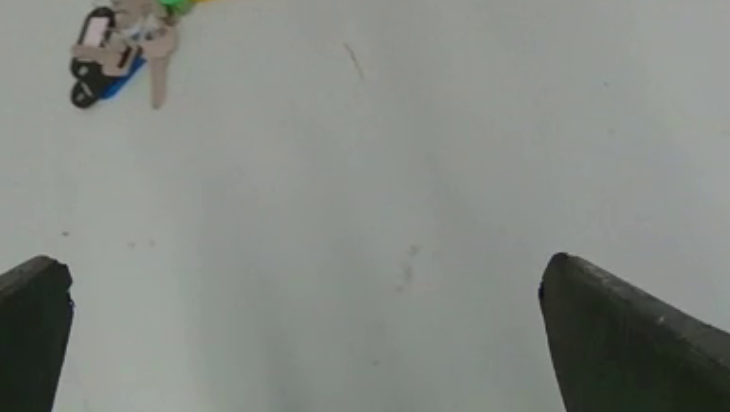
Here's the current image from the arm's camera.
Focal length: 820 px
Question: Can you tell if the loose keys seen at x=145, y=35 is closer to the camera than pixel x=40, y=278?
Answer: no

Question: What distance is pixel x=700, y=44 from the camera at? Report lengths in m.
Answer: It's 0.351 m away.

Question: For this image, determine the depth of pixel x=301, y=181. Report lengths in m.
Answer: About 0.396 m from the camera.

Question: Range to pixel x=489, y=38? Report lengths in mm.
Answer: Approximately 388 mm.

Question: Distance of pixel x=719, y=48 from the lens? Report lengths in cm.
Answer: Close to 34.8 cm.

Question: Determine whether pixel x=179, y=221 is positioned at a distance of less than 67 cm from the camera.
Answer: yes

